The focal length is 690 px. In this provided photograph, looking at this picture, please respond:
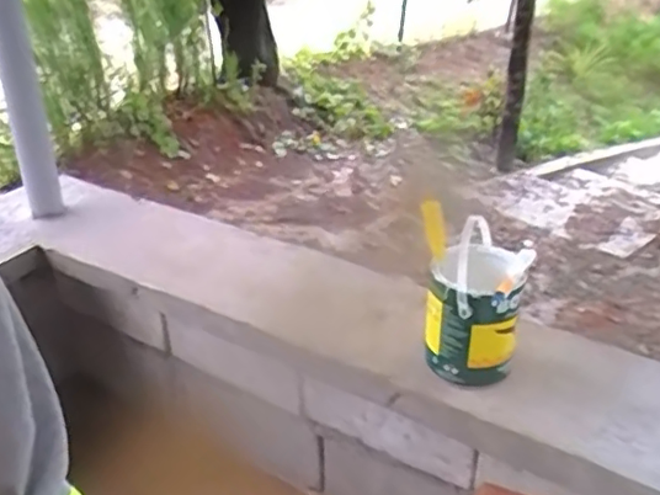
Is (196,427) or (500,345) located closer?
(500,345)

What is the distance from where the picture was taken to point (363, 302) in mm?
1435

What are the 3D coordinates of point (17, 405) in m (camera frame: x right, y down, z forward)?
(-0.128, 0.065, 0.283)

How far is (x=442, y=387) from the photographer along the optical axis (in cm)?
122.3

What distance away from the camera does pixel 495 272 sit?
1.209 metres

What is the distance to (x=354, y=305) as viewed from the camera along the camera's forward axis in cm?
142.2

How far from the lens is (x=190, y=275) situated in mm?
1525

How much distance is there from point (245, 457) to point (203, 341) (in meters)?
0.322

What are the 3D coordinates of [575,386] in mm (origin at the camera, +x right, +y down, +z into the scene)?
(429, 242, 1204)

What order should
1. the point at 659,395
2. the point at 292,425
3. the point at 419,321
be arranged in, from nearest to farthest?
the point at 659,395 → the point at 419,321 → the point at 292,425

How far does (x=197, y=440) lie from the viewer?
163.8 cm

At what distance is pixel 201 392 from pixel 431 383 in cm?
68.9

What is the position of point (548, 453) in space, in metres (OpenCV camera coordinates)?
(0.350, 0.331, 1.106)

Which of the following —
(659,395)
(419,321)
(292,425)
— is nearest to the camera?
(659,395)

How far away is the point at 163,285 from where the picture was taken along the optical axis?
1.519 metres

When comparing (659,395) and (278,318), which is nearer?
(659,395)

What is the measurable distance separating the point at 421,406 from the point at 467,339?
15.3 centimetres

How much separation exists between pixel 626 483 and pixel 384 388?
1.365 ft

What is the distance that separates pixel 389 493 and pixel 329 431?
181 mm

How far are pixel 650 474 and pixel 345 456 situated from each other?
0.646 m

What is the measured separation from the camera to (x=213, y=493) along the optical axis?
155.9cm

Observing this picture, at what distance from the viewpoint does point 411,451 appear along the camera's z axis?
1.380 metres

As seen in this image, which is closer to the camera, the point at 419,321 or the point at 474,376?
the point at 474,376
